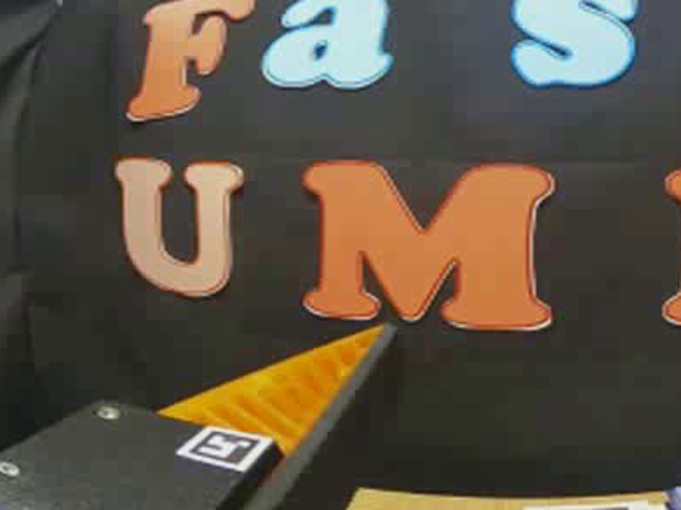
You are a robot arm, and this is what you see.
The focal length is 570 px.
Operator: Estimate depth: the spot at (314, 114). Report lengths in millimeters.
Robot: ~753 mm.
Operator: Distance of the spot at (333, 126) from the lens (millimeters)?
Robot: ~743 mm.
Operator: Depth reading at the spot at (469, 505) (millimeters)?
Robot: ~711 mm.
